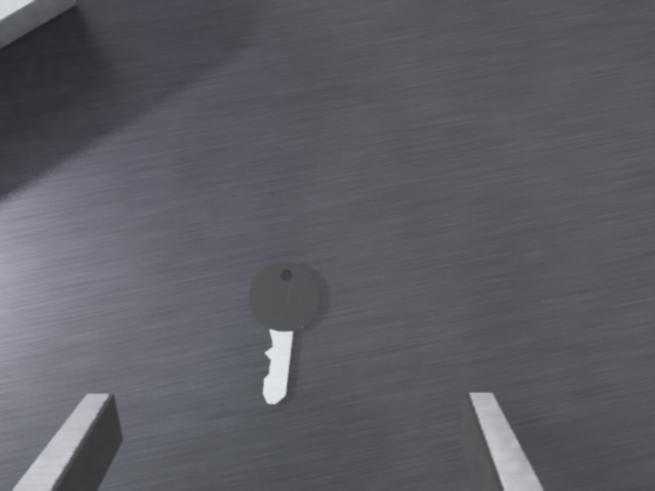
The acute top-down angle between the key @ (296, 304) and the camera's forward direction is 14°.
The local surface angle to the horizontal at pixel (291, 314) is 0°.
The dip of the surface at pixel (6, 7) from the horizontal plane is 33°.
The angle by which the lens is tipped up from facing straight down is 10°.
